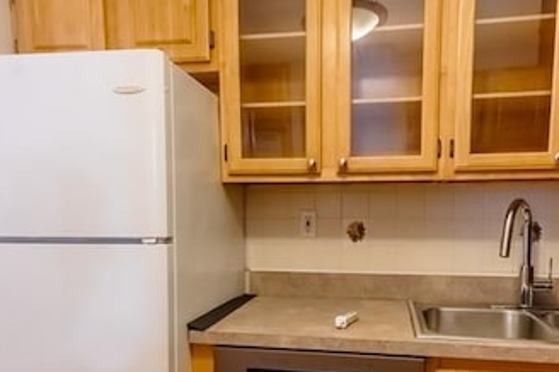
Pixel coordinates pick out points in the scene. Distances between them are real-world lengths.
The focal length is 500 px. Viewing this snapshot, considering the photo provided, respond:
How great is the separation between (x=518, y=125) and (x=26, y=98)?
4.82ft

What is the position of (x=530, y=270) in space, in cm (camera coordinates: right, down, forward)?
(91, 31, 175)

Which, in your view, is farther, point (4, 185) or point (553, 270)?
point (553, 270)

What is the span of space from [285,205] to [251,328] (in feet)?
2.34

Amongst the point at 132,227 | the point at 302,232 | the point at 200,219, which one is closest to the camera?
the point at 132,227

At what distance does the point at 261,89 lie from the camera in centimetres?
187

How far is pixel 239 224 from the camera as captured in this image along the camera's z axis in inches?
80.3

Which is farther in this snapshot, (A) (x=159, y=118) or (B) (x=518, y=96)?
(B) (x=518, y=96)

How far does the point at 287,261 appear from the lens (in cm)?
208

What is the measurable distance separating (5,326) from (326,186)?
1.23m

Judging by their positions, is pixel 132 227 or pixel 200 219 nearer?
pixel 132 227

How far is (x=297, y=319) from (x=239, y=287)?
45cm

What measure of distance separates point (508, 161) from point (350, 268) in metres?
0.74

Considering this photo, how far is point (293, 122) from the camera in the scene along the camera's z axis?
1.83m

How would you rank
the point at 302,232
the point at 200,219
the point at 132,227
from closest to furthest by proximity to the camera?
the point at 132,227 < the point at 200,219 < the point at 302,232

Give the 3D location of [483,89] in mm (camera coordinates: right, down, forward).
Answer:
(675, -309, 1675)

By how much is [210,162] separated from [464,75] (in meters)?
0.87

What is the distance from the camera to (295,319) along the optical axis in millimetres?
1611

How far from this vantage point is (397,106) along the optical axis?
1.75 meters

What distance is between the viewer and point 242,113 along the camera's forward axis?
72.2 inches

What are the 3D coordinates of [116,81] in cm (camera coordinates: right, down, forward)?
(-41, -26, 134)

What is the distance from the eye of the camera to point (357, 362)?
4.49ft

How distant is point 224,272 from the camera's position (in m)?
1.81
